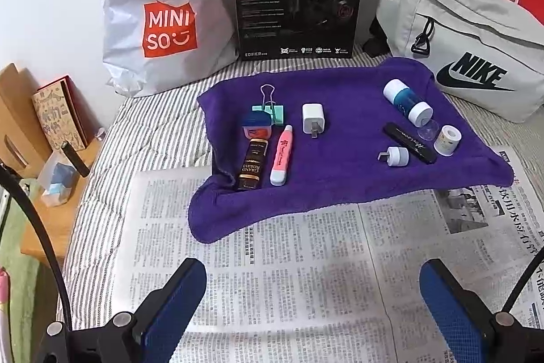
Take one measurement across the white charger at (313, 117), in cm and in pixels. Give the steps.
True size: about 4.5 cm
Edges: (313, 103), (313, 138)
Size in the image = 138 - 103 = 35 px
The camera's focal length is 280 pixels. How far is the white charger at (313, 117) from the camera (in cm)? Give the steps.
Distance = focal length * true size / size in the image = 280 * 4.5 / 35 = 36.0 cm
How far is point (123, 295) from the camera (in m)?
0.215
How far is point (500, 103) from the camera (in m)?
0.391
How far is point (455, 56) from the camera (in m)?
0.372
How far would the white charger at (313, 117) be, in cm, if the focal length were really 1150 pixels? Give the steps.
Distance = focal length * true size / size in the image = 1150 * 4.5 / 35 = 147.9 cm
